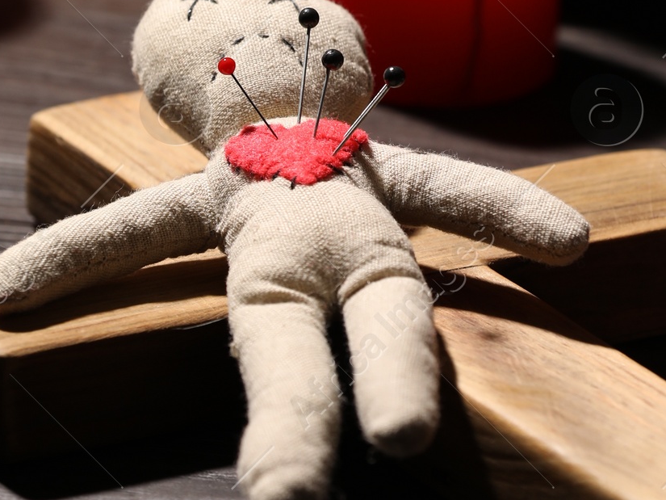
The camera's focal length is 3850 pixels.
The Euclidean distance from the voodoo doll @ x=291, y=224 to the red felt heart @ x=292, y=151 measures 1.9cm.
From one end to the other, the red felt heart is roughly 2.4cm.
